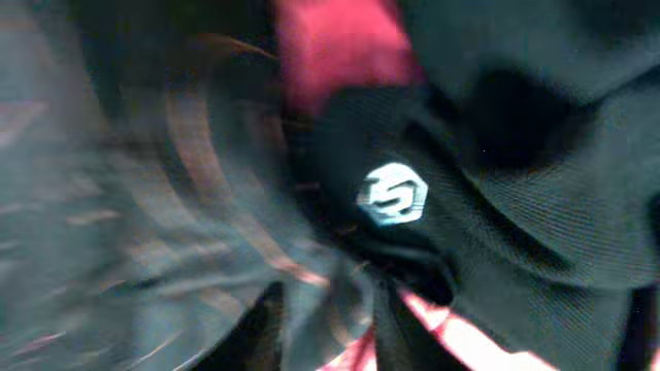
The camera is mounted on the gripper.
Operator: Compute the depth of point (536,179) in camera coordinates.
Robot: Around 6.8 centimeters.
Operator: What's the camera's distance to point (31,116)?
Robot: Around 9.6 centimeters.
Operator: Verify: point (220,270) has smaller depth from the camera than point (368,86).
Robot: Nope.
